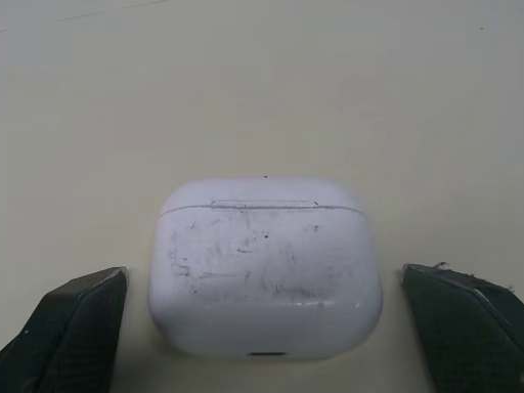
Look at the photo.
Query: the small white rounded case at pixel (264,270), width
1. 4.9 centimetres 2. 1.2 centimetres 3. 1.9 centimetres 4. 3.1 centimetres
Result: 1.
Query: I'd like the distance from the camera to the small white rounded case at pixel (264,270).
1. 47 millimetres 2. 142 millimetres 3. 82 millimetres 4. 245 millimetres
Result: 3.
